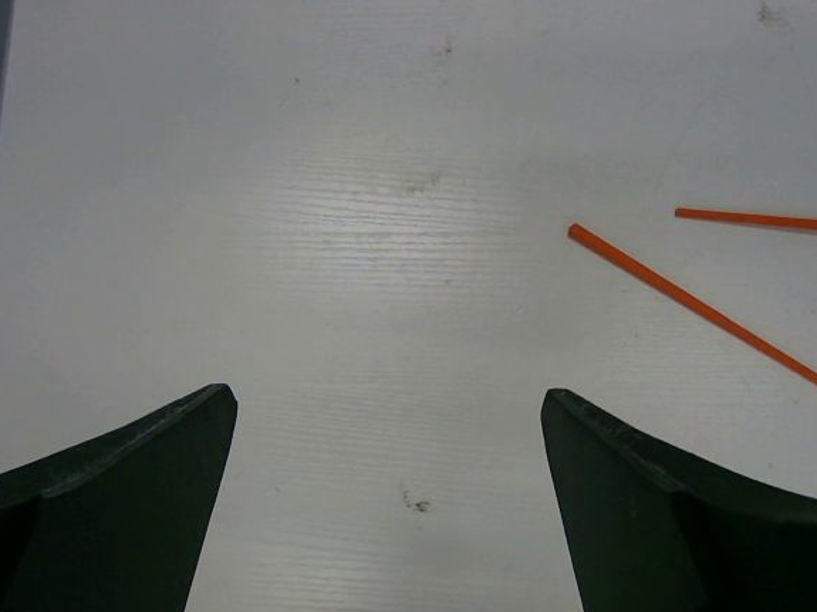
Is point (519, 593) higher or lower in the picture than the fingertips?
In the picture, point (519, 593) appears lower than the fingertips.
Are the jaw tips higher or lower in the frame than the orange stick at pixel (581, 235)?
In the frame, the jaw tips appear lower than the orange stick at pixel (581, 235).
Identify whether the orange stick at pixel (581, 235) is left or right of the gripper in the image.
Relative to my fingers, the orange stick at pixel (581, 235) is on my right.
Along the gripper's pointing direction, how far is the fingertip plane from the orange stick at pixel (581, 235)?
The remaining forward travel before the fingers are even with the orange stick at pixel (581, 235) is 16.7 cm.
